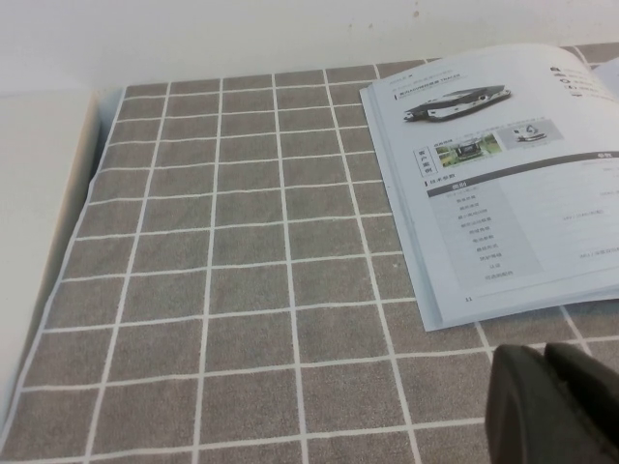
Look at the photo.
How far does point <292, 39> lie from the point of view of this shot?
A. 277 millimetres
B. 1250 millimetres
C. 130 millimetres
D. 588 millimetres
D
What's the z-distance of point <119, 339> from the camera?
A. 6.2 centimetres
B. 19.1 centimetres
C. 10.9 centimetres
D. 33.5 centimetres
D
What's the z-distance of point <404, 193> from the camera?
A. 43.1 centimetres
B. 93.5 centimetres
A
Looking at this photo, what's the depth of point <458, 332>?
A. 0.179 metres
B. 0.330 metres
B
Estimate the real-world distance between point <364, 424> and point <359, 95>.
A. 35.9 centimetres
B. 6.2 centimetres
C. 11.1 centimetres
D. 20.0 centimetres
A
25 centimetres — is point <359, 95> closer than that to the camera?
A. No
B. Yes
A
